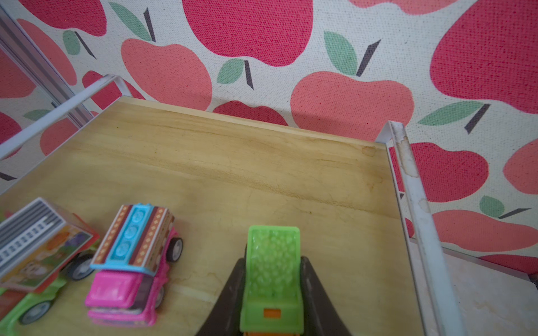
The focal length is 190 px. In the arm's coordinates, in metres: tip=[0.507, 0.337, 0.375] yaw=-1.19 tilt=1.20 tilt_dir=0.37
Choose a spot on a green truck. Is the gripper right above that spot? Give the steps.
Green truck: pixel (272, 282)
Where the gripper would land: (271, 269)
Gap right in the picture ≈ 0.000 m
Gap up in the picture ≈ -0.008 m
Picture right, in the arm's axes = (cos(yaw), sin(yaw)) = (cos(-1.19), sin(-1.19)) = (0.372, -0.928)
Picture up, in the arm's axes = (-sin(yaw), cos(yaw)) = (0.928, 0.372)
Move = gap right * picture right + gap up * picture up = 0.000 * (0.372, -0.928) + (-0.008) * (0.928, 0.372) = (-0.007, -0.003) m
Goal = tip + move = (0.507, 0.337) + (-0.007, -0.003) = (0.500, 0.334) m
Distance to move = sqrt((-0.007)^2 + (-0.003)^2) = 0.008 m
Lined up (within 0.02 m)? 0.008 < 0.02, so yes
